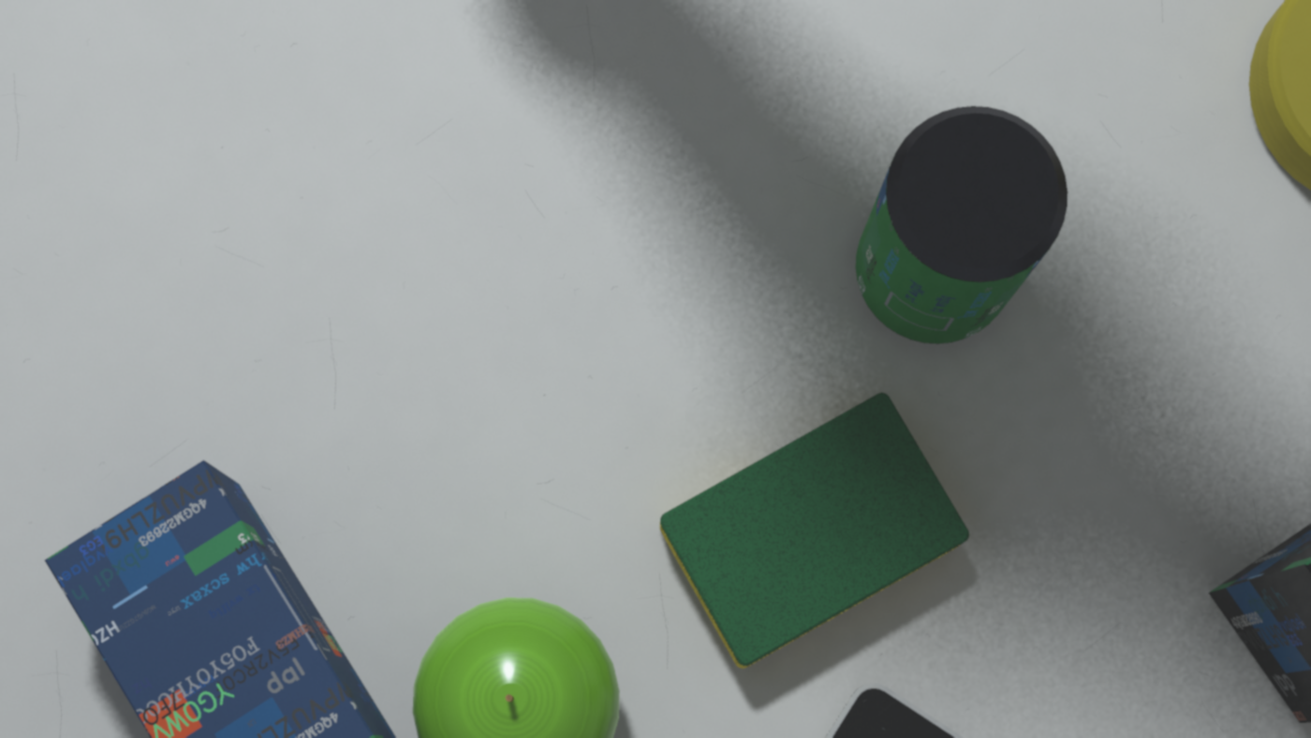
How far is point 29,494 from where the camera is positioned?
850 millimetres

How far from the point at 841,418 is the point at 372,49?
0.842ft

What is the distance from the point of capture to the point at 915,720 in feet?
2.710

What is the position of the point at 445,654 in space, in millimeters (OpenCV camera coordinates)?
(-79, 107, 777)

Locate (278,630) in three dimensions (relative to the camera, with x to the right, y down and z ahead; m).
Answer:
(-0.140, 0.097, 0.769)

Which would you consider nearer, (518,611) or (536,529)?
(518,611)

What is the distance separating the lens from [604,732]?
0.781 m

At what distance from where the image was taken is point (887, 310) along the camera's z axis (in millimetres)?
838

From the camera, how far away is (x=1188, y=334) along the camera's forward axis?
0.864 m

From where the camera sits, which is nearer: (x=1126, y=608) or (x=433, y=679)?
(x=433, y=679)

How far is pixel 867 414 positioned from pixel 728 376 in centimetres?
6.5

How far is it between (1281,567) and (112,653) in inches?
16.98

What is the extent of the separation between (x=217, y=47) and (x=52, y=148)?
8.1 centimetres

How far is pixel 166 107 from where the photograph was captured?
881 millimetres

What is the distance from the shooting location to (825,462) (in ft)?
2.705

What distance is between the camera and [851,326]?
0.864 metres

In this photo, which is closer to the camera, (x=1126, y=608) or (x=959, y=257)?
(x=959, y=257)
